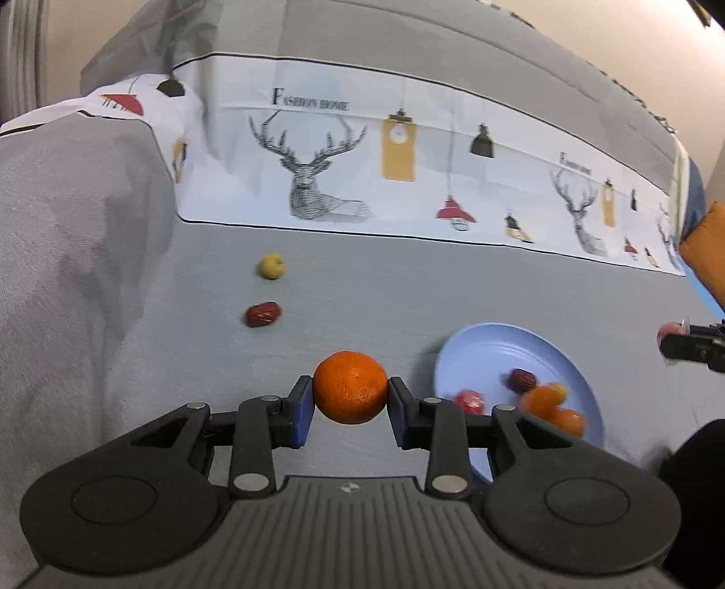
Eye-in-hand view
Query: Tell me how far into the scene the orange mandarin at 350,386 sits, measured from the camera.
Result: 14 centimeters
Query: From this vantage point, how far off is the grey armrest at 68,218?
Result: 16 centimeters
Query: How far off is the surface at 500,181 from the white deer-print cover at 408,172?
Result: 20 centimeters
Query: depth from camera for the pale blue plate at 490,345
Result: 34 centimeters
